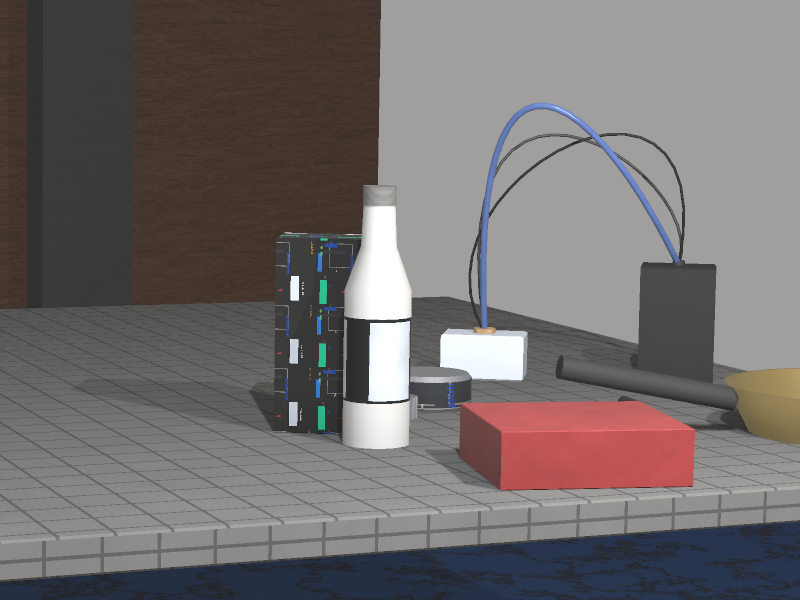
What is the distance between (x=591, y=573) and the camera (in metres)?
4.75

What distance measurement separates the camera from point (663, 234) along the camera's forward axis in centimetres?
249.0

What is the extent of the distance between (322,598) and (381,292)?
97.82 inches

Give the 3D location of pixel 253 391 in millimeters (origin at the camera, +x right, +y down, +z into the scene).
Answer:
(-150, 94, 2424)

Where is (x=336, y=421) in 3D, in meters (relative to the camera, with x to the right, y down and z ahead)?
(-0.058, 0.111, 2.165)

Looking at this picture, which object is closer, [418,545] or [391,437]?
[418,545]

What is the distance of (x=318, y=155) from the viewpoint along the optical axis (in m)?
6.86

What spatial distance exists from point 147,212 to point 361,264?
3.97 metres

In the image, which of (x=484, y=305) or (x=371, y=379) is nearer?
(x=371, y=379)

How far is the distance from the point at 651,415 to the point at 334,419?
319 mm

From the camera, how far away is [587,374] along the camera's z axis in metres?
2.16

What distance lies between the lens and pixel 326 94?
270.83 inches

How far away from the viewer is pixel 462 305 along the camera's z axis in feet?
10.71

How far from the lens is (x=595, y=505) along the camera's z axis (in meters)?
1.87

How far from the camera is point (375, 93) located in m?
7.18

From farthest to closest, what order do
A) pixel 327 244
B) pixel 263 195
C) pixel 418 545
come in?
pixel 263 195
pixel 327 244
pixel 418 545

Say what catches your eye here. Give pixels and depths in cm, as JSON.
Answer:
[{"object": "box", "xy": [576, 445], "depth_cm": 191.4}]

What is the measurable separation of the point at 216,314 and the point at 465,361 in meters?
0.65
